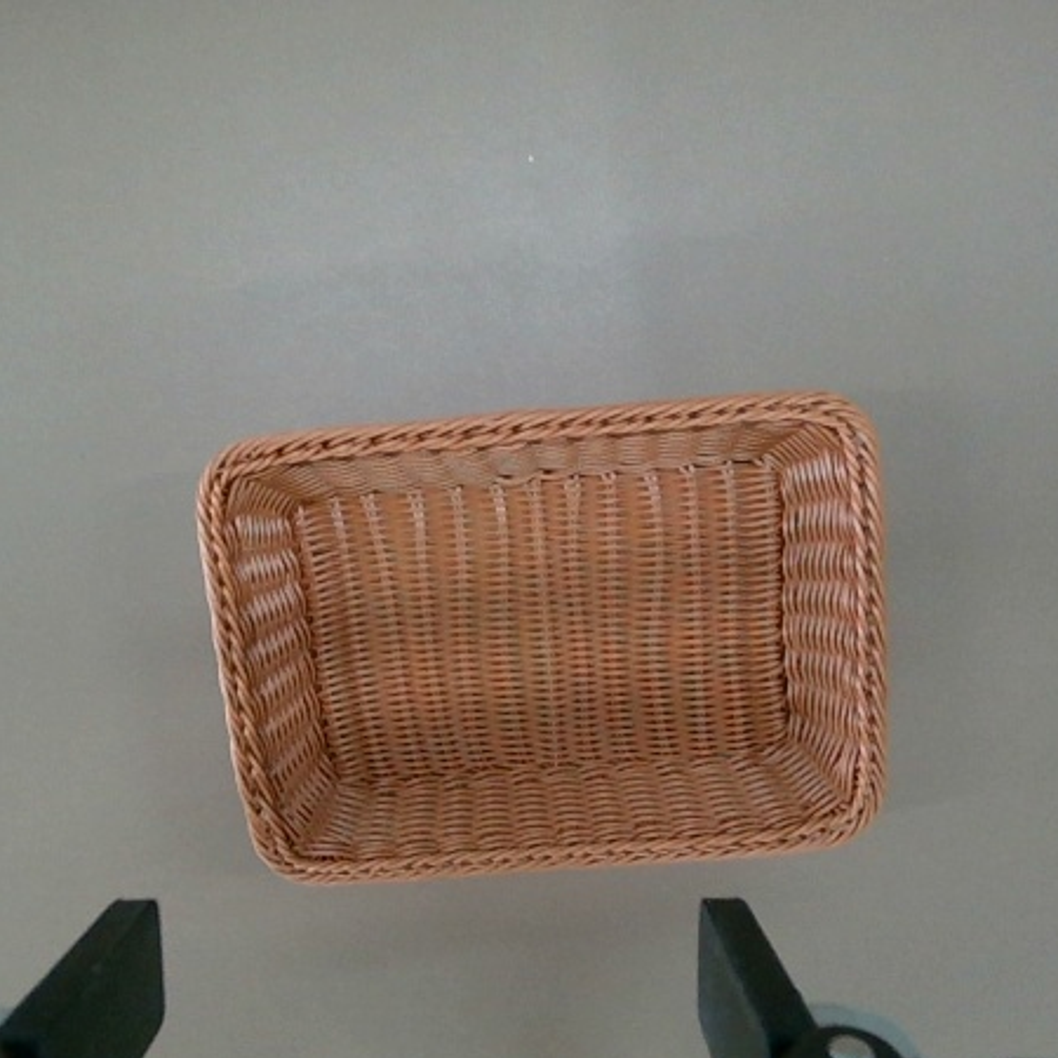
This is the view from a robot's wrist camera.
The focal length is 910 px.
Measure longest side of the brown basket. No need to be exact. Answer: 34 cm.
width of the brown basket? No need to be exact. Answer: 24 cm.
